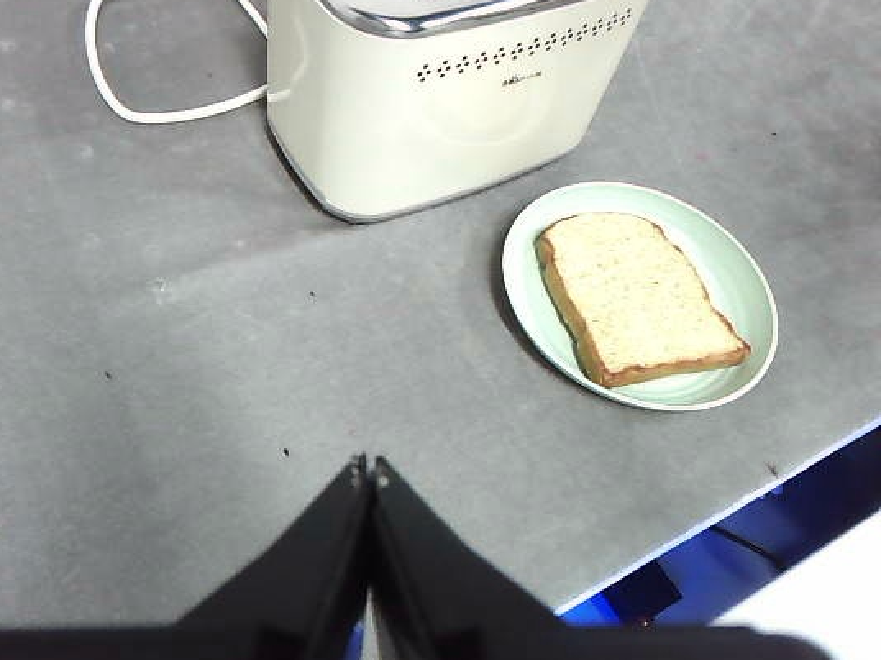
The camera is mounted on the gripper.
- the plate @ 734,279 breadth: 20.1 cm
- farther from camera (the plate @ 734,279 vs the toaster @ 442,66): the plate
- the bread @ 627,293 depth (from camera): 52.9 cm
